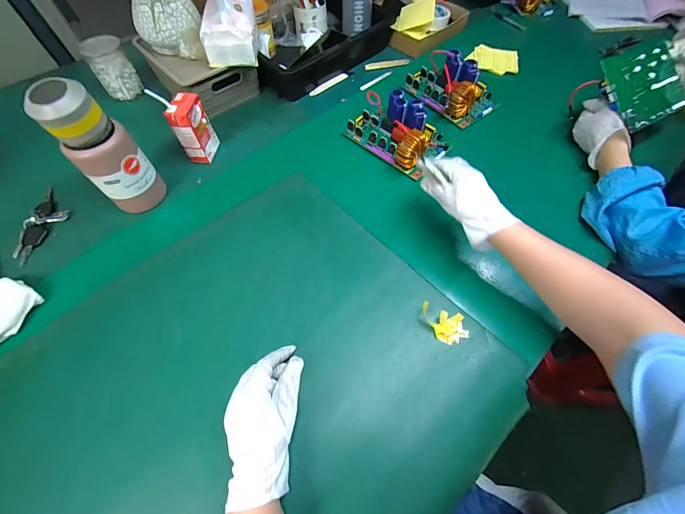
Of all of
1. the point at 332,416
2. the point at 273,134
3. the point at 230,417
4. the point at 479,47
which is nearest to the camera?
the point at 230,417

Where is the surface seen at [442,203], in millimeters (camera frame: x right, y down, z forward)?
(144, -76, 425)

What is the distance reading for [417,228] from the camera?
0.531 metres

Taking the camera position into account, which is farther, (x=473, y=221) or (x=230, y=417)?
(x=473, y=221)

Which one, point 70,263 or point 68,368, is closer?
point 68,368

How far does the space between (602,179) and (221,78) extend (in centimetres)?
73.9

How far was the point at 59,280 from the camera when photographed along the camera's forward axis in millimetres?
463

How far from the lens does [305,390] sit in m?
0.388

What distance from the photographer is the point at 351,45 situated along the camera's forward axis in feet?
2.404

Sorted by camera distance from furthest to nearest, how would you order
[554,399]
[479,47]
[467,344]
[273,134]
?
[554,399]
[479,47]
[273,134]
[467,344]

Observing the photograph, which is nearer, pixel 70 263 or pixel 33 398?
pixel 33 398

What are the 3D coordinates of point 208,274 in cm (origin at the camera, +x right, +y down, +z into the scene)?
(-21.2, 2.7, 47.0)

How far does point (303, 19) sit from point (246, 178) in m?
0.484

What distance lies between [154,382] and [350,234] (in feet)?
1.154

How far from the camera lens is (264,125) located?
647mm

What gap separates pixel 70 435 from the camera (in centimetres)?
36.0

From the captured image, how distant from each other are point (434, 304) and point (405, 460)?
0.202 metres

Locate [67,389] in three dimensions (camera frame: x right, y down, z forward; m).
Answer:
(-0.355, 0.172, 0.385)

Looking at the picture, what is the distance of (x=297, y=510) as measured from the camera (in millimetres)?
322

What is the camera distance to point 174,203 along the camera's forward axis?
0.548 m

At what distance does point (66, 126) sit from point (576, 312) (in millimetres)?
689

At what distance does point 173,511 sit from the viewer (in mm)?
326

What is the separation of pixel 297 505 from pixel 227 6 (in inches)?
31.21
